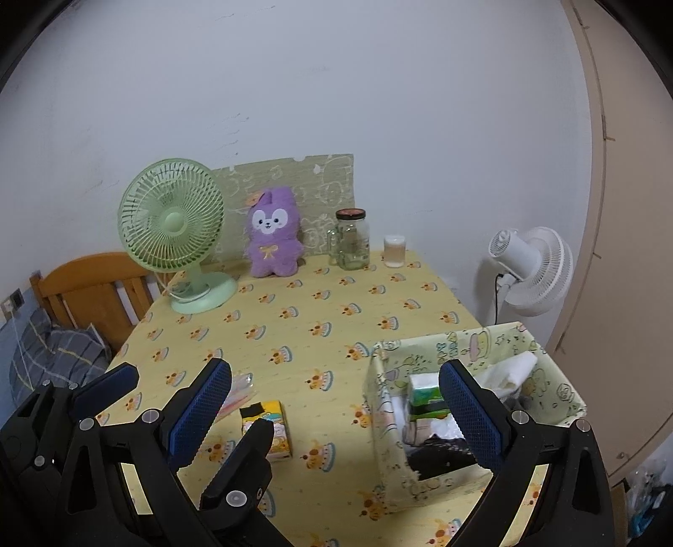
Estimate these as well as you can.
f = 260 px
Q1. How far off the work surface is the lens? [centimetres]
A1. The camera is at 27.4cm.

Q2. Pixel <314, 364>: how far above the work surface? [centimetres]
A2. It's 0.0cm up.

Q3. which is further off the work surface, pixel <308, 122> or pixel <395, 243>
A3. Pixel <308, 122> is higher.

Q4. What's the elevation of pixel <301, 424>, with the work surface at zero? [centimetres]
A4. Its height is 0.0cm.

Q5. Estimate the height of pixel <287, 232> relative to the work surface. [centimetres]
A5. It's 10.2cm up.

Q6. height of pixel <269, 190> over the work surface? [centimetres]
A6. Its height is 19.9cm.

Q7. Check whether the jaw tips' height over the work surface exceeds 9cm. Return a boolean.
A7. true

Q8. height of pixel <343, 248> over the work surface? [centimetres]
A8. It's 5.3cm up.

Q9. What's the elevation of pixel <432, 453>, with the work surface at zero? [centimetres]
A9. It's 5.1cm up.

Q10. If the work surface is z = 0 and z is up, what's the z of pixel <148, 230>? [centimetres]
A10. Its height is 20.6cm.

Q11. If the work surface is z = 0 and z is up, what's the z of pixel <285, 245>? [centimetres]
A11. Its height is 7.4cm.

